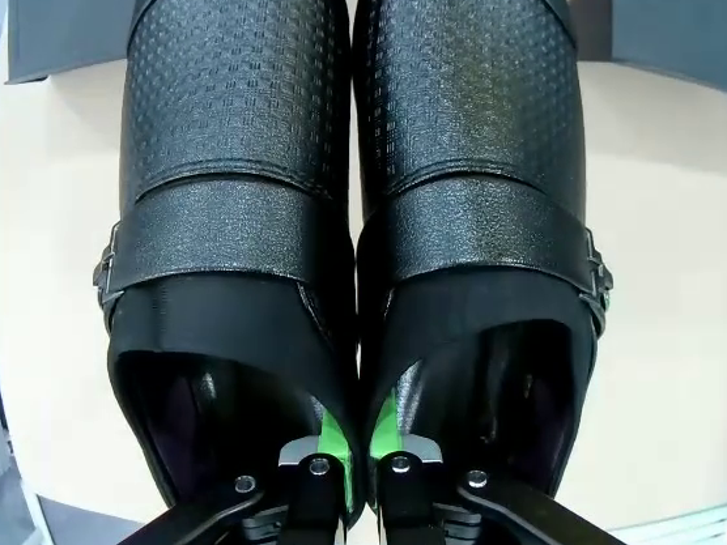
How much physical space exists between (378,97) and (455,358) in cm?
7.8

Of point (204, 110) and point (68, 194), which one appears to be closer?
point (204, 110)

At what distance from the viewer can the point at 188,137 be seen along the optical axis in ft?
0.362

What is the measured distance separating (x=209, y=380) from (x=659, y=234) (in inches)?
13.29

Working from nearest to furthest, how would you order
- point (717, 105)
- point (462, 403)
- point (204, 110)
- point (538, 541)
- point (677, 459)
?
point (538, 541), point (204, 110), point (462, 403), point (717, 105), point (677, 459)

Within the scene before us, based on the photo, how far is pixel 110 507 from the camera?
0.349 meters

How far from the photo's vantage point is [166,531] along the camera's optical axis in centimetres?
8.3

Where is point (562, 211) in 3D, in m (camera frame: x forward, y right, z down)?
(0.112, 0.050, -0.016)

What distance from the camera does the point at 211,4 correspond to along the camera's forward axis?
0.375 ft

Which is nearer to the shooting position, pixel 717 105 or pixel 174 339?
pixel 174 339

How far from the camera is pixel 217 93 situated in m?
0.112

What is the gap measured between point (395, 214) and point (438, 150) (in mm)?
20

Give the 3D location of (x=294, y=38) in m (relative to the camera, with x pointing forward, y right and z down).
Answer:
(0.118, -0.019, -0.064)

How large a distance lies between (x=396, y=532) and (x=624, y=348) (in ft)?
1.030

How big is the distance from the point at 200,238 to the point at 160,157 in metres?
0.029

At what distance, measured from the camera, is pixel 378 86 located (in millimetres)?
127

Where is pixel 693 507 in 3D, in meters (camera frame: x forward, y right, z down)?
(0.345, 0.326, 0.230)

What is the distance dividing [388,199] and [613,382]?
0.988 feet

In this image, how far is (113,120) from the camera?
31.2 cm

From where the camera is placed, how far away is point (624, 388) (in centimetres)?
33.1

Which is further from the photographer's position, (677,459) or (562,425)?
(677,459)

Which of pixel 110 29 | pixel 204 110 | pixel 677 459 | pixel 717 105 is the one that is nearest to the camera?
pixel 204 110

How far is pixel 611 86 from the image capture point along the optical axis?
1.006 ft
